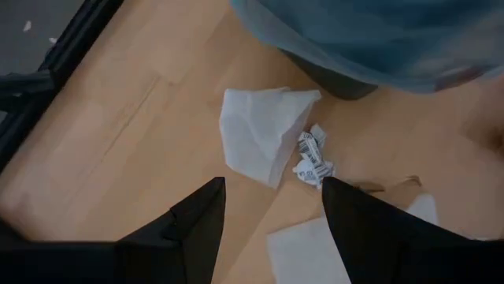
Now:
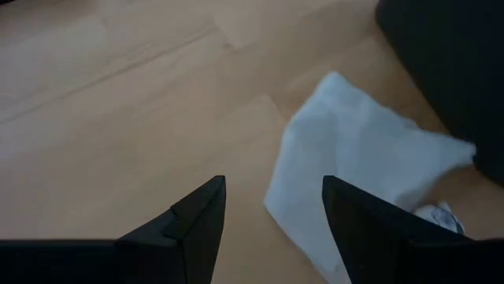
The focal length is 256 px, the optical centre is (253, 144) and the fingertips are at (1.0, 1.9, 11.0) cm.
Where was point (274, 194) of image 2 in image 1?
[229, 157]
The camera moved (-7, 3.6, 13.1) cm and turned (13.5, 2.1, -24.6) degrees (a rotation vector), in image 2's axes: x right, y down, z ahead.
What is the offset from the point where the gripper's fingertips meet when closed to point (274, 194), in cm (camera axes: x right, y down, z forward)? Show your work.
In image 1: (229, 157)
Lens distortion: small
With the camera's turn undone = (229, 157) rotated by (-13.5, -2.1, 24.6) degrees = (202, 204)
Shift in x = 202 − 274 = -72 px
Pixels from centre = 202 − 253 = -51 px
Depth = (focal length × move right − pixels from centre × move ahead) / shift = (256 × (-7) − (-51) × 13.1) / (-72) = (-1792 − (-668.1)) / (-72) = -1123.9 / (-72) = 15.6 cm
Right of the camera = (x − centre x) × depth / focal length = (274 − 253) × 15.6 / 256 = 1.3 cm
Down from the camera = (y − centre y) × depth / focal length = (194 − 144) × 15.6 / 256 = 3.0 cm
Offset = (right, down, depth) − fingertips = (1.3, 3.0, 15.6) − (1.0, 1.9, 11.0) = (0.3, 1.1, 4.6) cm
Between the fingers? no
